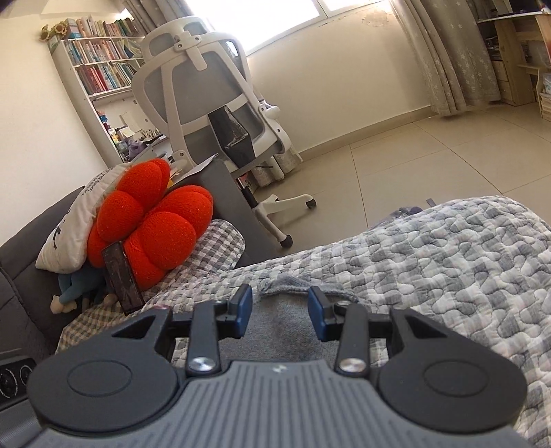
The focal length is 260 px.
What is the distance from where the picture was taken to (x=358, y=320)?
84 millimetres

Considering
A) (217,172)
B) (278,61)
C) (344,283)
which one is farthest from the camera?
(278,61)

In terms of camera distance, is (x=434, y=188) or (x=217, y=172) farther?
(x=434, y=188)

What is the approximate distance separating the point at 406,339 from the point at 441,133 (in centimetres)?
178.8

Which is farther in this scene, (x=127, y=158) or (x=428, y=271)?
(x=127, y=158)

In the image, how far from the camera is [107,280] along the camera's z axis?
2.028ft

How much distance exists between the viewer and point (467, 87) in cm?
128.8

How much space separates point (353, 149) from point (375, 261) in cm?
174.6

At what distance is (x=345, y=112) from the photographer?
1864 mm

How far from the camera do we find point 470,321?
150 millimetres

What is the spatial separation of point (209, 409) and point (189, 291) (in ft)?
1.331

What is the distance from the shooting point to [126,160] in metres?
1.249

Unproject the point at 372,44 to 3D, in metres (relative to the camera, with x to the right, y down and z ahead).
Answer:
(0.739, -1.432, 1.514)

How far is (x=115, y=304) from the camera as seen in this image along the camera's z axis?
1.729 ft

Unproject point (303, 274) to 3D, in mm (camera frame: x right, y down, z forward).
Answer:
(32, 56, 307)

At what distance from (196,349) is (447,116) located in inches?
85.30

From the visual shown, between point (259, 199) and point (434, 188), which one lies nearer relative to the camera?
point (434, 188)

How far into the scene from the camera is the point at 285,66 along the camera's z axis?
175.9cm

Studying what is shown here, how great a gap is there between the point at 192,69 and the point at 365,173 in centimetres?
107.5

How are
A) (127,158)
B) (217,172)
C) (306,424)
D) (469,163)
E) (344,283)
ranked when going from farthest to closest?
(127,158), (469,163), (217,172), (344,283), (306,424)

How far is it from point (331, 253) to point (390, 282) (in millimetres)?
101

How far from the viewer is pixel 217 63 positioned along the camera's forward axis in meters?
0.812

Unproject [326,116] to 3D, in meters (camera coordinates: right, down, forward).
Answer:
(0.396, -0.909, 1.918)
